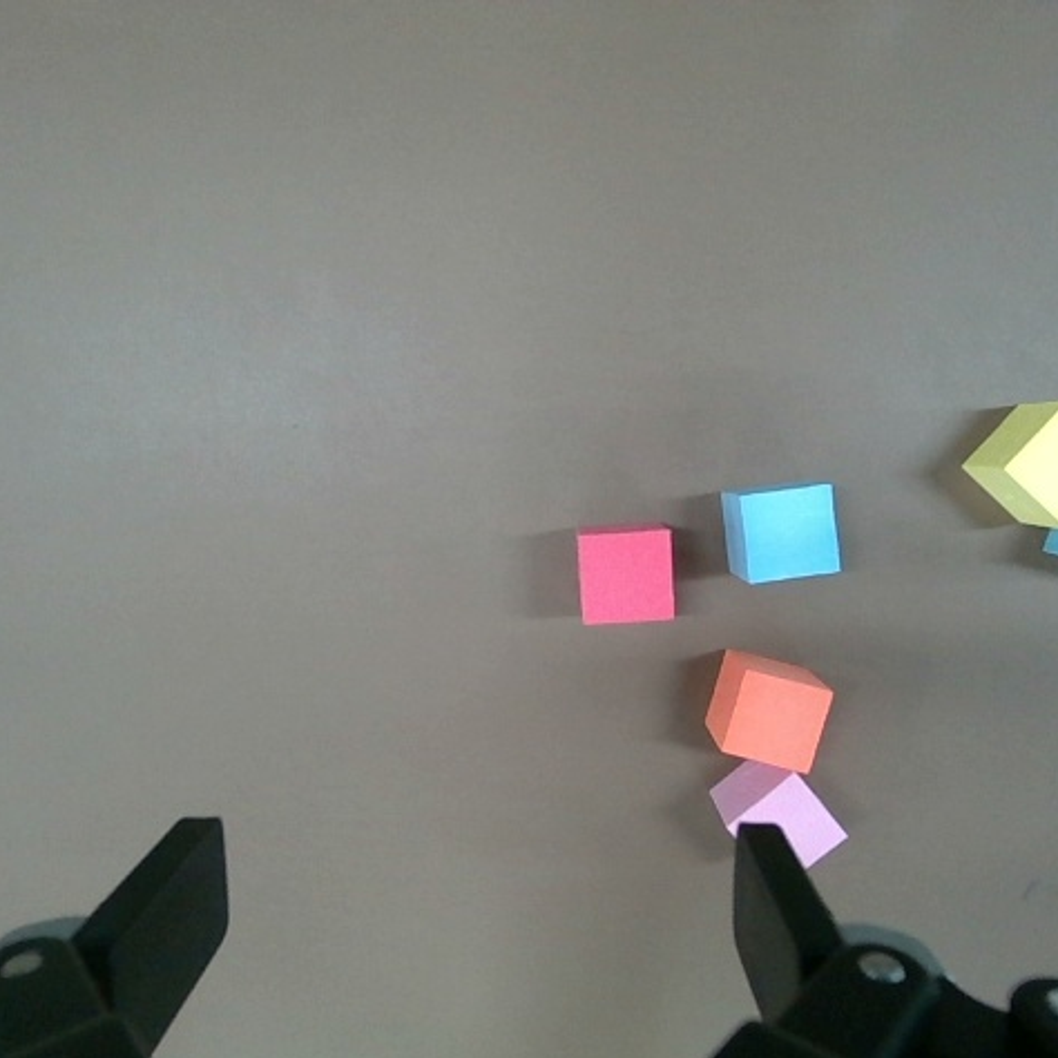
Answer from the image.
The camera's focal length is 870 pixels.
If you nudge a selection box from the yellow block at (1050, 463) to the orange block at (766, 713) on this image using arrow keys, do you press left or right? left
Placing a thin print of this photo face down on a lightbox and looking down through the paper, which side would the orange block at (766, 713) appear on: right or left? left
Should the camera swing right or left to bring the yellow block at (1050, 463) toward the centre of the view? right
